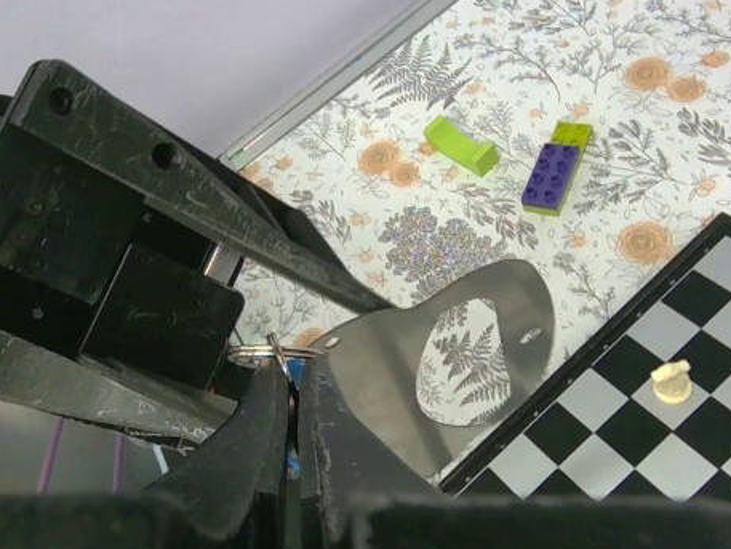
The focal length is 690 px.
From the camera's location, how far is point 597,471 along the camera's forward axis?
49.8cm

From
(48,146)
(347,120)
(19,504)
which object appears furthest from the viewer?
(347,120)

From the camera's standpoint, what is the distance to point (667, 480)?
0.479 meters

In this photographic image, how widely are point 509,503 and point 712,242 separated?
574 millimetres

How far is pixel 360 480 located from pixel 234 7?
2.605 feet

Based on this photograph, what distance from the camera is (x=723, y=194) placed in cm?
58.5

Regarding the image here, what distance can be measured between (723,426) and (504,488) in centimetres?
15.2

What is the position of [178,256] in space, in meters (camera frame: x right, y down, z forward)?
(-0.061, -0.006, 0.218)

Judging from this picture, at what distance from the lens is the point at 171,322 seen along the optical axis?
21.1 centimetres

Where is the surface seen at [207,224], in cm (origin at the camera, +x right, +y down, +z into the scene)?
(-4.5, -1.4, 18.9)

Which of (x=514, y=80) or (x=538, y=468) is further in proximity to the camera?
(x=514, y=80)

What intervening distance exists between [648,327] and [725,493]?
0.412ft

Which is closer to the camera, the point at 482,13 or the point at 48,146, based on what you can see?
the point at 48,146

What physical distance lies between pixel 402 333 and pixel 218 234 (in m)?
0.057

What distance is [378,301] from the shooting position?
0.623 feet

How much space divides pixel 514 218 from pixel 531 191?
2.9 centimetres

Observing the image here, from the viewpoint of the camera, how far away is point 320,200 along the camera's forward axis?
2.434ft

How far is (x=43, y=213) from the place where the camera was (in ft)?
0.619

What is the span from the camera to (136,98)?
2.619 feet

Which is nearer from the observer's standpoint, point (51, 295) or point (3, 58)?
point (51, 295)

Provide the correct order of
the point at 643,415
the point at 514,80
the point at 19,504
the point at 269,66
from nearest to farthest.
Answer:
the point at 19,504, the point at 643,415, the point at 514,80, the point at 269,66

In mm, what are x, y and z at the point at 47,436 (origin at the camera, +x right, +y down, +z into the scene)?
(-349, 177, 721)

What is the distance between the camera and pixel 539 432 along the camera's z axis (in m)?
0.524
